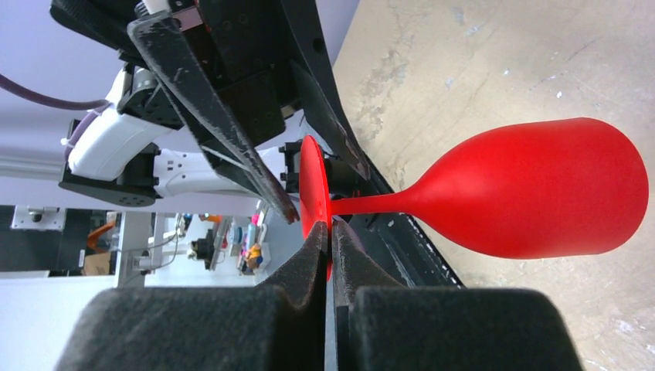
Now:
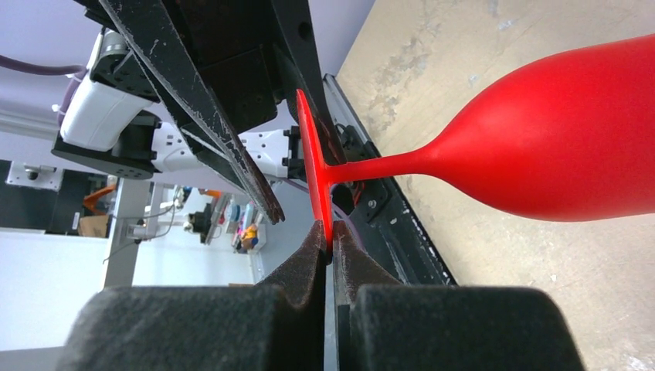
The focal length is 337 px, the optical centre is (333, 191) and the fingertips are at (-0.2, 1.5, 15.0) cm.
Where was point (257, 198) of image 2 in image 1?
[274, 200]
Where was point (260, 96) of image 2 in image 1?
[270, 112]
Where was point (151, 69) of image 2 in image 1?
[176, 93]
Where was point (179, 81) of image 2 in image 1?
[200, 102]
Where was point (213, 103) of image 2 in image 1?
[230, 119]
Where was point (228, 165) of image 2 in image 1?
[244, 176]
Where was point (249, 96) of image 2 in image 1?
[259, 113]
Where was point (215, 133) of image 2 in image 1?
[234, 145]
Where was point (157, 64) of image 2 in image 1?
[181, 89]
